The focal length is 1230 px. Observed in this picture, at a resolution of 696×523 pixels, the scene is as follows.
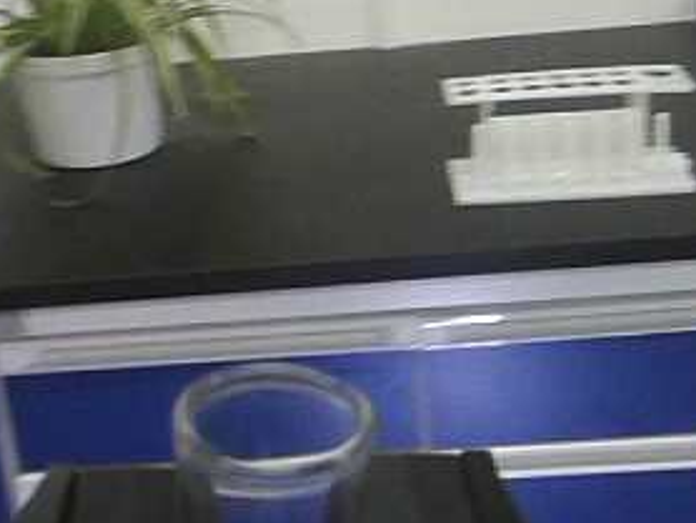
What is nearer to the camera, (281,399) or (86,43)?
(281,399)

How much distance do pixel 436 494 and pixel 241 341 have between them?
101.8 cm

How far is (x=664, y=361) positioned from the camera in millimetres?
1150

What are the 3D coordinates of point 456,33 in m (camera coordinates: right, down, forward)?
(0.151, -0.316, 1.722)

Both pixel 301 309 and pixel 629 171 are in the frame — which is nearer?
pixel 301 309

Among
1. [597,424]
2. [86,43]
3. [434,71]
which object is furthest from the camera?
[434,71]

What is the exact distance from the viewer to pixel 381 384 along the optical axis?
1.137 m

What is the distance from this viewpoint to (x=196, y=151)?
134.2cm

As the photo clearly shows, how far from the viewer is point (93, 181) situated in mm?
1274

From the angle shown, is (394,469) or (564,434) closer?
(394,469)

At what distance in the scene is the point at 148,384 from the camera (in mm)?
1127

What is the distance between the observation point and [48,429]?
3.747 feet

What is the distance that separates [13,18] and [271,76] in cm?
43.1

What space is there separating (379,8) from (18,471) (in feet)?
2.779

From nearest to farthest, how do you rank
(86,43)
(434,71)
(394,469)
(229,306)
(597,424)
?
(394,469) < (229,306) < (597,424) < (86,43) < (434,71)

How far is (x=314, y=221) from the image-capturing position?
3.734 feet

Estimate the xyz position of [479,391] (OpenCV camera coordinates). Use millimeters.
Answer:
(121, 120, 1150)

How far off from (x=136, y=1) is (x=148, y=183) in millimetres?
188

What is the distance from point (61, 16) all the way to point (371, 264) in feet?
1.426

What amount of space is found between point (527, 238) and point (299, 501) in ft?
3.237

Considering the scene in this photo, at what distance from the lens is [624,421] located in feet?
3.854

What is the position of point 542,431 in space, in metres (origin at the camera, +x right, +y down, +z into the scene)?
(0.180, 0.159, 1.172)

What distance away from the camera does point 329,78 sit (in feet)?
5.180
